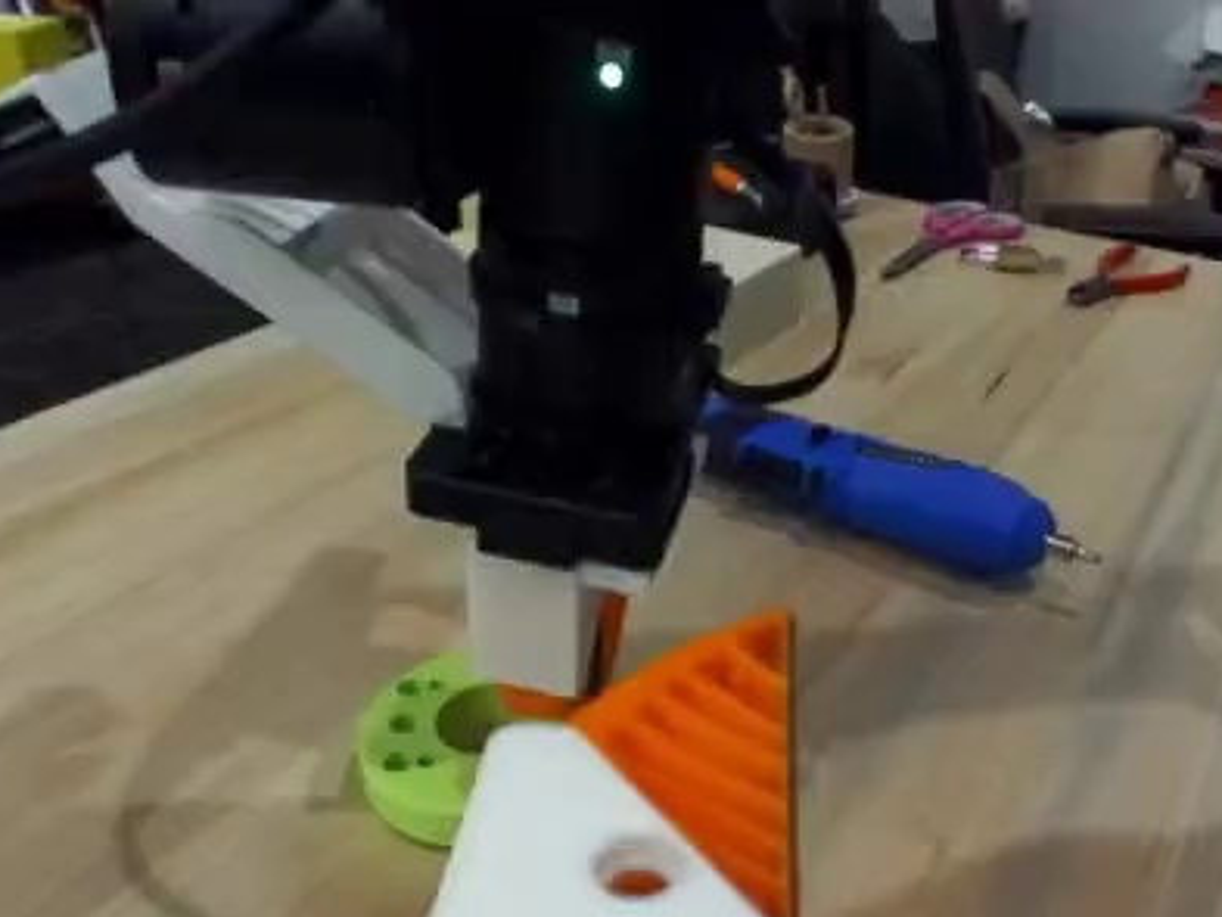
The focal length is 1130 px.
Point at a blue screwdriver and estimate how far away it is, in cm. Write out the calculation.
Position in the image: (881, 492)
Opposite edges: (870, 539), (901, 448)
Size in pixels = sqrt((901 - 870)^2 + (539 - 448)^2) = 96 px
True size: about 4.4 cm
Distance from the camera = focal length * true size / size in pixels = 1130 * 4.4 / 96 = 51.8 cm
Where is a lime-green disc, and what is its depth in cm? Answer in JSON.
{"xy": [427, 750], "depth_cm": 37.5}
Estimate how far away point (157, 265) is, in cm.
324.7
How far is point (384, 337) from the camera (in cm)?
28.3
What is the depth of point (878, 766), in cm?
40.9
